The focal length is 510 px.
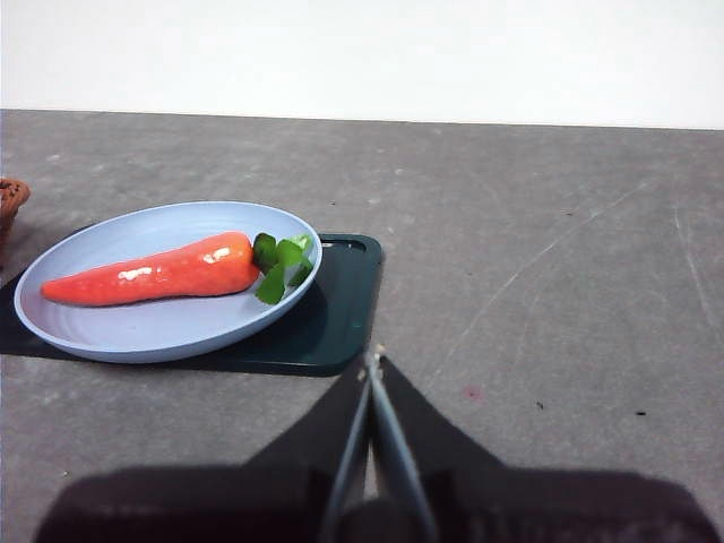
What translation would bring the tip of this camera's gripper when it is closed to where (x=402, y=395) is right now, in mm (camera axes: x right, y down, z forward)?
(5, -4, -19)

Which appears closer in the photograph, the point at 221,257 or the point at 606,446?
the point at 606,446

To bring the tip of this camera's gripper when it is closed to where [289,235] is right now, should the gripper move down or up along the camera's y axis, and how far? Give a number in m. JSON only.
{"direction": "up", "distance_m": 0.056}

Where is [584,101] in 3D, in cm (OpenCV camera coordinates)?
(28.5, -22.6, 68.6)

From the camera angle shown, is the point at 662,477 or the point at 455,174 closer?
the point at 662,477

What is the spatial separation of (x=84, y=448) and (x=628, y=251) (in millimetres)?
399

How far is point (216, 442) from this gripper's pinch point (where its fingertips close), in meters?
0.17

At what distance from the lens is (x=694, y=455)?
251mm

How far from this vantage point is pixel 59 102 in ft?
2.54

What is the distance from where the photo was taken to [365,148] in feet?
2.06

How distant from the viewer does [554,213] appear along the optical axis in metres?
0.47

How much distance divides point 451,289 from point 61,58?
70.2 cm

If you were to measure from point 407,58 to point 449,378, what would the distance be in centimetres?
51.9

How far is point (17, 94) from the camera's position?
773mm

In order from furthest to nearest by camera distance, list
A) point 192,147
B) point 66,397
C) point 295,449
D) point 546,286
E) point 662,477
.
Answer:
1. point 192,147
2. point 546,286
3. point 66,397
4. point 662,477
5. point 295,449

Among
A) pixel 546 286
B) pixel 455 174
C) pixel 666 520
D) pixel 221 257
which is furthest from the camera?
pixel 455 174

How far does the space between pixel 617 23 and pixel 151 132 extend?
0.61 meters

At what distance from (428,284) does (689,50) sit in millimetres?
526

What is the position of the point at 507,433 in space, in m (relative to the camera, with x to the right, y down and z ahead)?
(0.070, 0.084, 0.263)

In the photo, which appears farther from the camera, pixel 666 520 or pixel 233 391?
pixel 233 391

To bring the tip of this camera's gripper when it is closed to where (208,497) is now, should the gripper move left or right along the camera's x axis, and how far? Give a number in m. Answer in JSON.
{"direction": "left", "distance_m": 0.018}

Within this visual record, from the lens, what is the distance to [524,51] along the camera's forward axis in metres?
0.66

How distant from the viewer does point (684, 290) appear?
0.37 m

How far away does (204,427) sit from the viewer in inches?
10.55

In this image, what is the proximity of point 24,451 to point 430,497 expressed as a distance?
0.872ft

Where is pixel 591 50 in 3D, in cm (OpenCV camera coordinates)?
(28.0, -28.0, 65.3)

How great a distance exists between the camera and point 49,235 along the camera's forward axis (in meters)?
0.44
